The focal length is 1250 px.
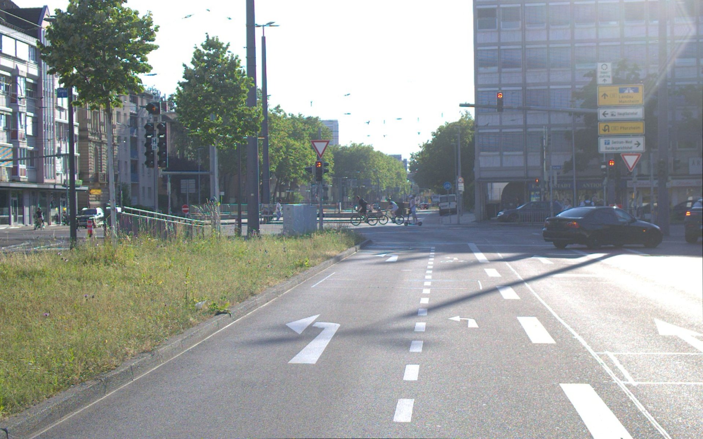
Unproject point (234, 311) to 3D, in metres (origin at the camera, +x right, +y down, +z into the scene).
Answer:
(-1.42, 1.17, 15.42)

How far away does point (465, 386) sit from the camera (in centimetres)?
1042

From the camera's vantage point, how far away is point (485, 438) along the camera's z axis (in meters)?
8.18

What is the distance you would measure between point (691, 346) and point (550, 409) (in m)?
4.63

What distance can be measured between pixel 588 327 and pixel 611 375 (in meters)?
4.07

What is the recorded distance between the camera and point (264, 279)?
20992mm

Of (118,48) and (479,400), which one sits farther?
(118,48)

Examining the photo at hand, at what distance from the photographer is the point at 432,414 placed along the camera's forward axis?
8.99m

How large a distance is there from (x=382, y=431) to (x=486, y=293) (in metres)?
12.3

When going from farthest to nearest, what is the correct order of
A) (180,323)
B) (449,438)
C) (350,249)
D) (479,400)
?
1. (350,249)
2. (180,323)
3. (479,400)
4. (449,438)

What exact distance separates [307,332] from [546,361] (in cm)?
340

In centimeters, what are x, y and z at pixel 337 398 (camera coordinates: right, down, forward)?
(-9, 141, 970)

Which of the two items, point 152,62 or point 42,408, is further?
point 152,62

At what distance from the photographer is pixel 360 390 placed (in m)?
10.0

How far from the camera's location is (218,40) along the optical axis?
1234 inches

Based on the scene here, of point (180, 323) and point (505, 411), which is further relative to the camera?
point (180, 323)

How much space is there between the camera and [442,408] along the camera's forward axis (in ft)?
30.4

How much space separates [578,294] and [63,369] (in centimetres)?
1228

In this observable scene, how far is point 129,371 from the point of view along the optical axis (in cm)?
1024

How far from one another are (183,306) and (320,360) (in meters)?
3.76

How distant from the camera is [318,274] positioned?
2393 cm

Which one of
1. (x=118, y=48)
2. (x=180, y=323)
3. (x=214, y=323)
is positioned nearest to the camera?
(x=180, y=323)

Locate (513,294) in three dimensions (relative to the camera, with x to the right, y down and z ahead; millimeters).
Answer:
(2689, 1283, 20479)
